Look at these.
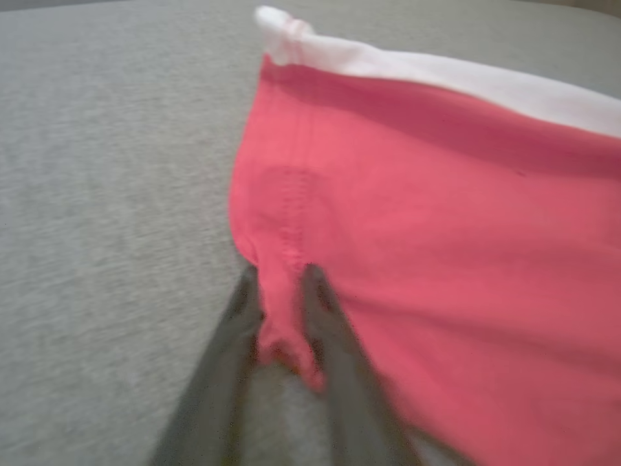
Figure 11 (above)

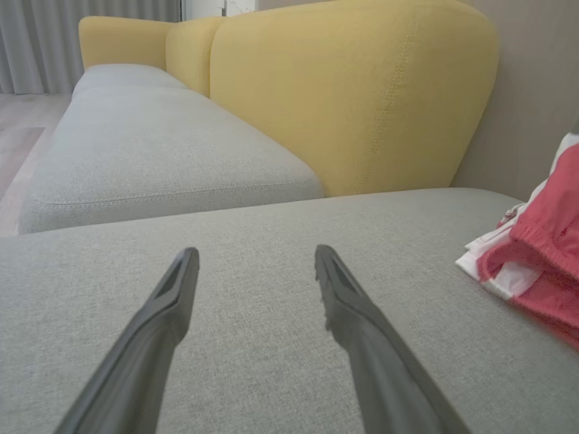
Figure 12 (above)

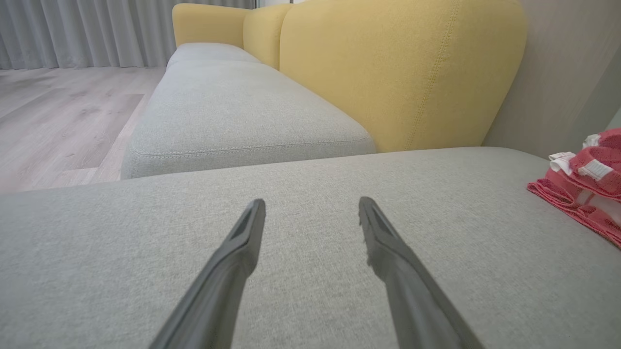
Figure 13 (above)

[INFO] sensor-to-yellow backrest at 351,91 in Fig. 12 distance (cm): 61
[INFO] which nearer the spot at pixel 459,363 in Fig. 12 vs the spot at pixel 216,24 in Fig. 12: spot at pixel 459,363 in Fig. 12
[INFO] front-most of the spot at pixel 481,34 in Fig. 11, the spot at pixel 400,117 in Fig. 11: spot at pixel 400,117 in Fig. 11
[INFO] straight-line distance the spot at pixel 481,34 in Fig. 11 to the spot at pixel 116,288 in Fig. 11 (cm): 27
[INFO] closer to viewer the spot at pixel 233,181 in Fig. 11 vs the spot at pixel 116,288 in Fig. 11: spot at pixel 116,288 in Fig. 11
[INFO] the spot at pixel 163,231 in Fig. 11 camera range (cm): 10
